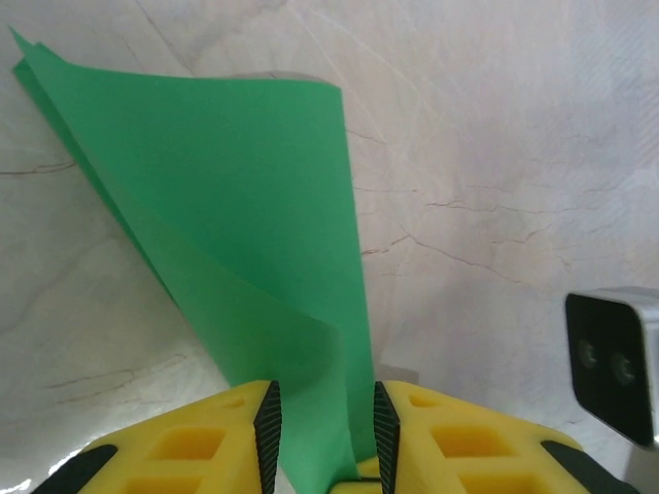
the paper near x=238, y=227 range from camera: 109mm
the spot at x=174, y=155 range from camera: 98mm
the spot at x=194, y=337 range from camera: 110mm
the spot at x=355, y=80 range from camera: 135mm
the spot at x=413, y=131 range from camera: 153mm
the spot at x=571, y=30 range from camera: 219mm
